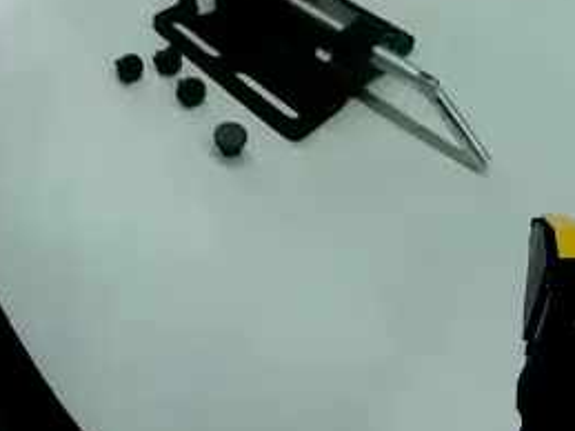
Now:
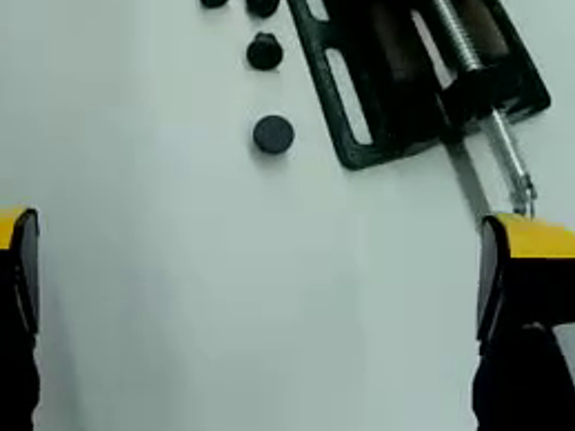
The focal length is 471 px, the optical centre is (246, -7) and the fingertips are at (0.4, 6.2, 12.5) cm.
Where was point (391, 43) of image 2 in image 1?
[277, 43]
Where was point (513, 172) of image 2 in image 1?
[412, 76]
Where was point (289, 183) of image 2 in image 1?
[256, 167]
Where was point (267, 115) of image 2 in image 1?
[219, 125]
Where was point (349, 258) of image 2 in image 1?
[325, 202]
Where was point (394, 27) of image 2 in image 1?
[273, 33]
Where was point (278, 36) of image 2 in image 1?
[196, 76]
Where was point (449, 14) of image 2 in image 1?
[309, 7]
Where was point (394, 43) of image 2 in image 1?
[279, 42]
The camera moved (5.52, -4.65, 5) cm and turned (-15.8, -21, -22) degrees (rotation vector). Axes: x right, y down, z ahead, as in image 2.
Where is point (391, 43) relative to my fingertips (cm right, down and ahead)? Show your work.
Same point in image 1: (277, 43)
Lens distortion: small
Without the rotation = (277, 43) rotated by (15.8, 21, 22) degrees = (463, -43)
Parallax in y = -43 − 43 = -86 px
Pixels from centre = -43 − (-7) = -36 px
Depth = (focal length × move down − pixels from centre × move ahead) ÷ parallax = (471 × (-4.65) − (-36) × 5) ÷ (-86) = (-2190.15 − (-180)) ÷ (-86) = -2010.15 ÷ (-86) = 23.4 cm
Right of the camera ≈ 7.5 cm
Down from the camera ≈ 2.6 cm
Offset = (right, down, depth) − fingertips = (7.5, 2.6, 23.4) − (0.4, 6.2, 12.5) = (7.1, -3.6, 10.9) cm
Would closing now pinch that exact spot? no
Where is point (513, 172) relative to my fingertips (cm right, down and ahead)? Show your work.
Same point in image 1: (412, 76)
Lens distortion: too large to triangulate
Depth by eye ≈ 17.5 cm
Right of the camera ≈ 11.9 cm
Down from the camera ≈ 8.0 cm
Offset = (right, down, depth) − fingertips = (11.9, 8.0, 17.5) − (0.4, 6.2, 12.5) = (11.5, 1.8, 5.0) cm
Would closing now pinch that exact spot? no
